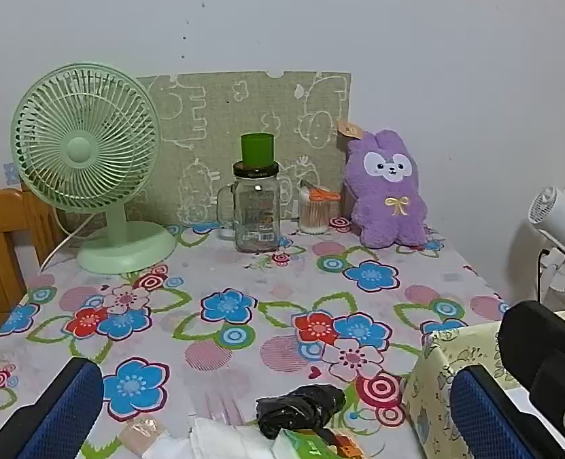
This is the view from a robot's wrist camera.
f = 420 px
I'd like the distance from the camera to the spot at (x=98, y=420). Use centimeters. 35.0 cm
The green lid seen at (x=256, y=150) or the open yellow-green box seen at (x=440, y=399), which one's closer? the open yellow-green box
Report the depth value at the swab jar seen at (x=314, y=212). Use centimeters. 73.9 cm
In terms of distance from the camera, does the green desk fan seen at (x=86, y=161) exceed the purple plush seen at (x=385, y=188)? no
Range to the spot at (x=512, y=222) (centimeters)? 89.8 cm
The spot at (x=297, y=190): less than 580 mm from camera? no
